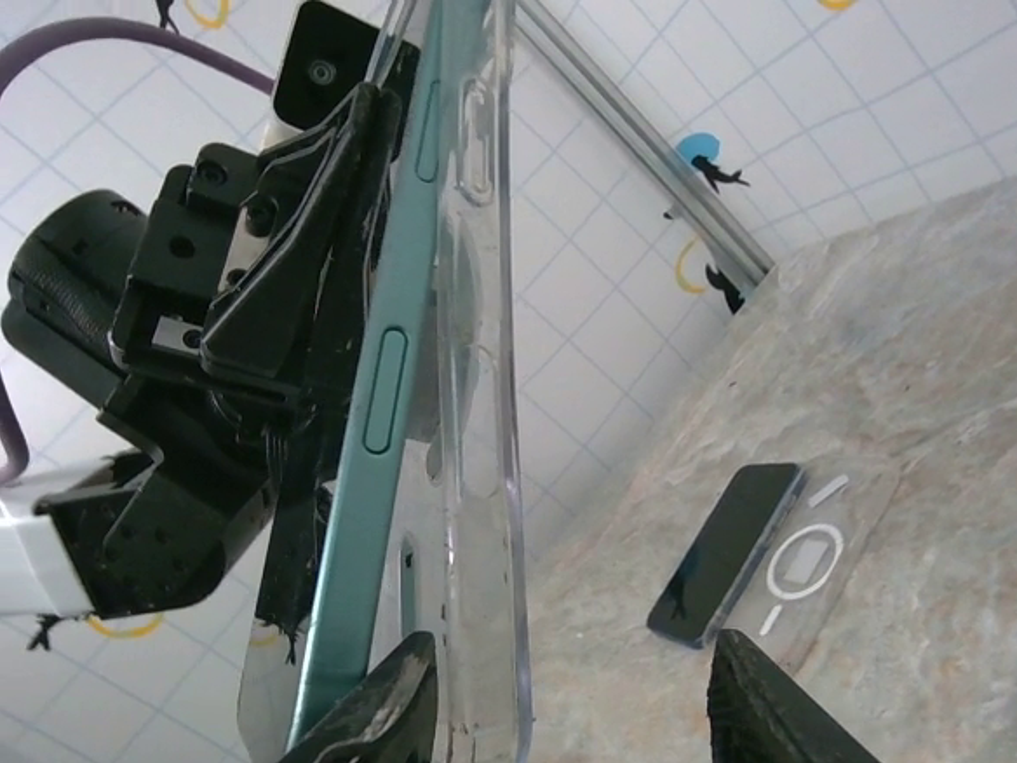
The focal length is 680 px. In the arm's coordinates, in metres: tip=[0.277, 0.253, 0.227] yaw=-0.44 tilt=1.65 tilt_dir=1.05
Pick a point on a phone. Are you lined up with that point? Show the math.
Phone: at (720, 565)
Where the gripper would land, going straight down: (576, 668)
Error right in the picture ≈ -0.067 m, after correcting for the viewing angle (in raw pixels, the point is right of the landing spot)
Error up in the picture ≈ 0.328 m
Picture right, in the arm's axes = (cos(yaw), sin(yaw)) = (cos(-0.44), sin(-0.44)) = (0.905, -0.426)
Picture up, in the arm's axes = (-sin(yaw), cos(yaw)) = (0.426, 0.905)
Move = error right · picture right + error up · picture up = -0.067 · (0.905, -0.426) + 0.328 · (0.426, 0.905) = (0.079, 0.325) m
Target = tip + move = (0.277, 0.253) + (0.079, 0.325) = (0.356, 0.578) m
Distance to move = √(0.079² + 0.325²) = 0.334 m
Lined up (within 0.02 m)? 0.334 ≥ 0.02, so no
